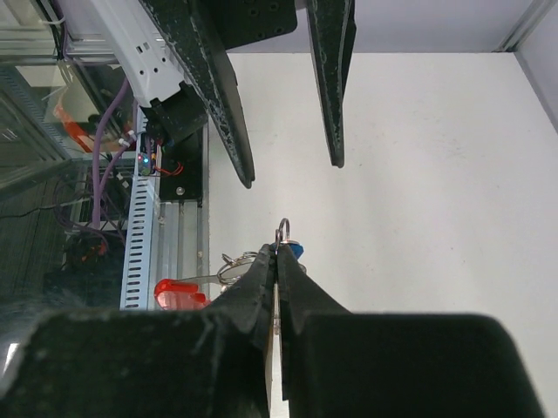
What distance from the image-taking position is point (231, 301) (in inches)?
3.30

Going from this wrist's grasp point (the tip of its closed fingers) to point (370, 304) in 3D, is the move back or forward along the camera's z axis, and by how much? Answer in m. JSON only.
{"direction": "forward", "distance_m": 0.360}

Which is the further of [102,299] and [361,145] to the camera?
[361,145]

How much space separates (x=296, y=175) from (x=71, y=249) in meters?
0.68

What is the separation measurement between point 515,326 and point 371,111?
1.451 ft

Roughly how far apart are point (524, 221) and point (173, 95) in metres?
0.62

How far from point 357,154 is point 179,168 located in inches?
12.60

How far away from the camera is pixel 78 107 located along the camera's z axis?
0.87 meters

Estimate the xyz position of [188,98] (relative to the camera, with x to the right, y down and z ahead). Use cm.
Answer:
(-13.0, -16.0, 48.1)

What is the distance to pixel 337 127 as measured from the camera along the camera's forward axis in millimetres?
137

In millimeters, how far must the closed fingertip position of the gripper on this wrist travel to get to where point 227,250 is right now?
390

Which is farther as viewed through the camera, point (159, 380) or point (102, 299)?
point (102, 299)

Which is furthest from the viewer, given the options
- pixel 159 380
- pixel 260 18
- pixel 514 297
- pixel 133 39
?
pixel 514 297

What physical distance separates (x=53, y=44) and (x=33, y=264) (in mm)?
545

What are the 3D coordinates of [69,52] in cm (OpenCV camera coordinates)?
(-43.1, -32.4, 68.5)

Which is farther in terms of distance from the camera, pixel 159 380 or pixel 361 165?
pixel 361 165

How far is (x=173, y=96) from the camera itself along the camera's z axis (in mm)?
467

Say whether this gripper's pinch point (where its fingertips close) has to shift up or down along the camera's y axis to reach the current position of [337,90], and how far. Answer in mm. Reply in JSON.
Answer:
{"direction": "up", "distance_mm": 65}

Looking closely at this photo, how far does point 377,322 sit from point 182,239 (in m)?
0.53

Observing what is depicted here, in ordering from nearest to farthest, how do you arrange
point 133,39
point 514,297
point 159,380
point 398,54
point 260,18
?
point 159,380 < point 260,18 < point 133,39 < point 514,297 < point 398,54

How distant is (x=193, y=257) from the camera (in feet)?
1.71

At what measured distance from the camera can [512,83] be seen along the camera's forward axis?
2.425 ft

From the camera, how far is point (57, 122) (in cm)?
90.9

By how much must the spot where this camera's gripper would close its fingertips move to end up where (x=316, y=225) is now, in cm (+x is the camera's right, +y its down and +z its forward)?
(6.2, 0.5, 40.9)

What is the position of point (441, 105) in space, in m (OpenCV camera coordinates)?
(0.332, -0.217, 0.693)

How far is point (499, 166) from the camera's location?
0.64 metres

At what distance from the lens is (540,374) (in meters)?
0.48
